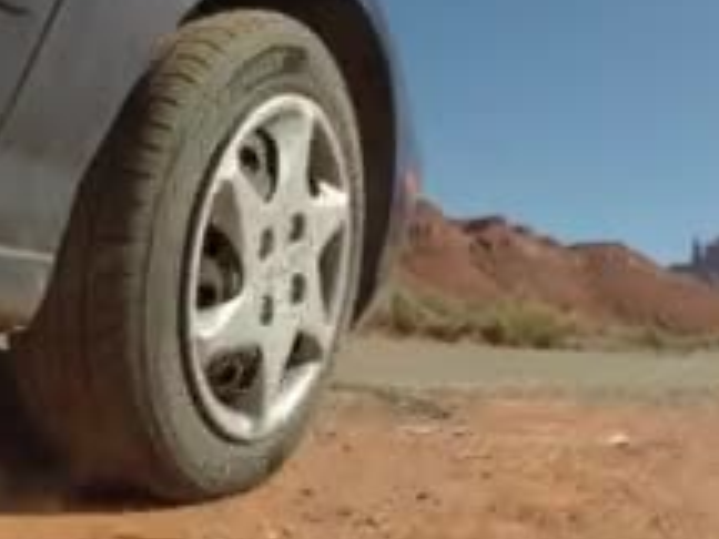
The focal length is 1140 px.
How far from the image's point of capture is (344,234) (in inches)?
96.1

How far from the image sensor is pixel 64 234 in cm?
185

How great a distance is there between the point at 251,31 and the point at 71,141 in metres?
0.47

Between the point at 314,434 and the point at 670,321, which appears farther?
the point at 670,321

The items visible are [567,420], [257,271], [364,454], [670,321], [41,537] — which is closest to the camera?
[41,537]

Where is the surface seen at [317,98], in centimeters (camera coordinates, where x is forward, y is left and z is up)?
(229, 8, 35)

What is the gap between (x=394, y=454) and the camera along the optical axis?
263 centimetres

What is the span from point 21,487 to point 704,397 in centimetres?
320

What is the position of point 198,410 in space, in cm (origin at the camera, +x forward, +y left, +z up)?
(197, 27, -24)

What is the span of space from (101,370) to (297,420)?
557mm

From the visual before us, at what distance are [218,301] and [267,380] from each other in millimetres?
187

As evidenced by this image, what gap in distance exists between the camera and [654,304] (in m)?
54.5

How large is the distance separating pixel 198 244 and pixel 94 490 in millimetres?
460

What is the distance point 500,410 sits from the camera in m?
3.53

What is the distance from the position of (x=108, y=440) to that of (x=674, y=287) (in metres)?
59.2

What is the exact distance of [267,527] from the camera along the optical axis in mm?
1948

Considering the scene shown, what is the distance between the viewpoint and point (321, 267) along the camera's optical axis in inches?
94.6

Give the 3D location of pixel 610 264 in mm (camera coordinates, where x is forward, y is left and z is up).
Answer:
(58894, -13247, 270)

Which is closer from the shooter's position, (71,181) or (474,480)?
(71,181)

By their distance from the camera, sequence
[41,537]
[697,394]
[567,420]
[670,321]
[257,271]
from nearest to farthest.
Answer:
1. [41,537]
2. [257,271]
3. [567,420]
4. [697,394]
5. [670,321]

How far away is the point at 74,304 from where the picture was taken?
1833 mm

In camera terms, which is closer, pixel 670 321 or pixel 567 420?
pixel 567 420

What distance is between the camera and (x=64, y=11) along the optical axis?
1.65 m
